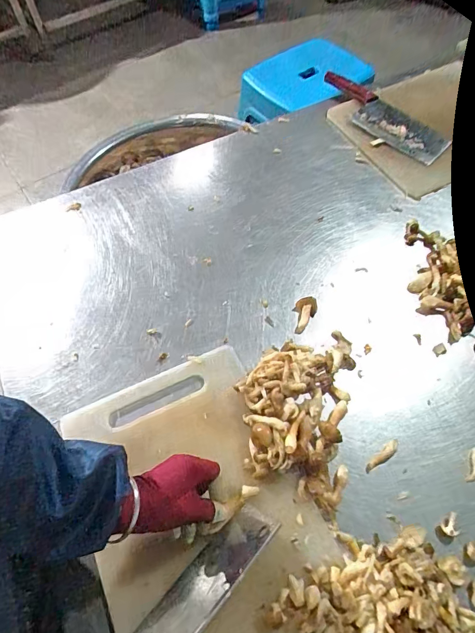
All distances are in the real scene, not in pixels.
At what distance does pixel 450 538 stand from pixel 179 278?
1.623 feet

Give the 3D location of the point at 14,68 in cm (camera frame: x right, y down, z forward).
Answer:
(-125.8, -140.5, 220.3)

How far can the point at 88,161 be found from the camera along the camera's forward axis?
119.9 cm

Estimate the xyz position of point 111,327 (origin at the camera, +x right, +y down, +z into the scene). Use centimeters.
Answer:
(-19.1, 1.7, 59.2)

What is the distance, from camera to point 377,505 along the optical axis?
46.7cm

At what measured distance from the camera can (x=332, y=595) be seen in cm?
40.4

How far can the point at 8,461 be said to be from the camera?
1.028 feet

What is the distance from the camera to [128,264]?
2.133 ft

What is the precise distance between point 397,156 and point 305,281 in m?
0.337

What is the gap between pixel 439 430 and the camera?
1.645ft

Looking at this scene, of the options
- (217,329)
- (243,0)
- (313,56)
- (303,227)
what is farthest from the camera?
(243,0)

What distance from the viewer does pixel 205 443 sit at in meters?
0.497

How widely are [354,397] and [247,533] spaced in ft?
0.711

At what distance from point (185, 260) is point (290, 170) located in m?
0.282

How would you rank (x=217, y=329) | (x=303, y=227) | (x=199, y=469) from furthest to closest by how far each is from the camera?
(x=303, y=227)
(x=217, y=329)
(x=199, y=469)

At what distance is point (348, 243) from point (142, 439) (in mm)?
444

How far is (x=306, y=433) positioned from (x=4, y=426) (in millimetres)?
325

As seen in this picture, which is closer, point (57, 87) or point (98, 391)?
point (98, 391)

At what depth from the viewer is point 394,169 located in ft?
2.396

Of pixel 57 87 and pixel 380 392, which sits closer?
pixel 380 392

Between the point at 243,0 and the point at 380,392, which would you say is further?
the point at 243,0

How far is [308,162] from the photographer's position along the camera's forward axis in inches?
29.78

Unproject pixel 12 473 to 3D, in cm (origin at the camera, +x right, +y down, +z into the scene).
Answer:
(-18.1, 12.7, 31.3)
